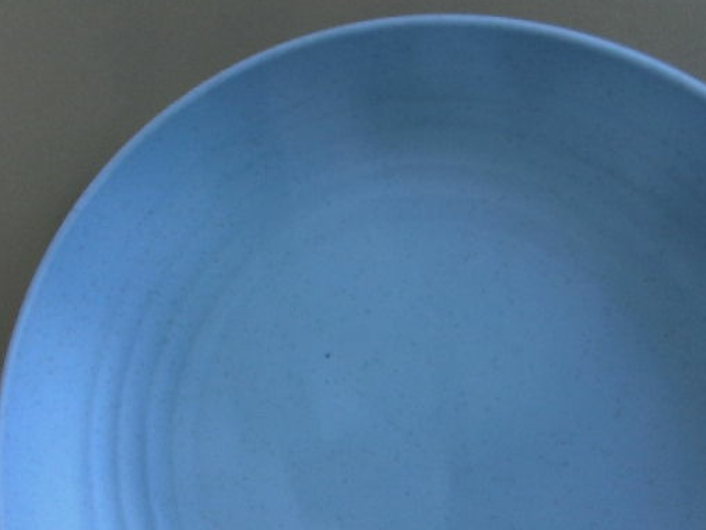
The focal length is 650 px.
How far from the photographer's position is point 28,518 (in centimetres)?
17.1

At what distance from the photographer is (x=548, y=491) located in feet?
0.542

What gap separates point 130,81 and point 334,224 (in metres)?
0.082

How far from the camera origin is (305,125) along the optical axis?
168mm

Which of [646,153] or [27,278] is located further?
[27,278]

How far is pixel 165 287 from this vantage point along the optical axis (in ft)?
0.592

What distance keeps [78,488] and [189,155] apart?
9.6cm

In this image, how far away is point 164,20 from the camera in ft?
0.650

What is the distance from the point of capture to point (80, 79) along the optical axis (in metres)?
0.205

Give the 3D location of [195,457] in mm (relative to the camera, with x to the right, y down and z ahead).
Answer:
(-45, 55, 186)

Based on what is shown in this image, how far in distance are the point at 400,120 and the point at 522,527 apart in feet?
0.359

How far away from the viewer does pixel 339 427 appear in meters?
0.178

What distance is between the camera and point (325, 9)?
185 millimetres

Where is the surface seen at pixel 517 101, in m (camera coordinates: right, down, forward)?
(0.040, -0.040, 0.157)

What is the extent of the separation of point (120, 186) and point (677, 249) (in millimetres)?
140

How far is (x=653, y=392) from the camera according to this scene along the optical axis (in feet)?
0.524

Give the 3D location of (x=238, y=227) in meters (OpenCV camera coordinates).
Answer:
(-0.032, -0.010, 0.179)

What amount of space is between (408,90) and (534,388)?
0.082 metres

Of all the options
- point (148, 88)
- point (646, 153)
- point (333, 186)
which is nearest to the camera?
point (646, 153)

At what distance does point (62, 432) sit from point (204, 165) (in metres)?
0.082

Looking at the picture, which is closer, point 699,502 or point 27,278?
point 699,502

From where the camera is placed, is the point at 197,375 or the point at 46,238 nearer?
the point at 197,375

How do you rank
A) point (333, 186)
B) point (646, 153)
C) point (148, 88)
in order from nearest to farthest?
point (646, 153) → point (333, 186) → point (148, 88)
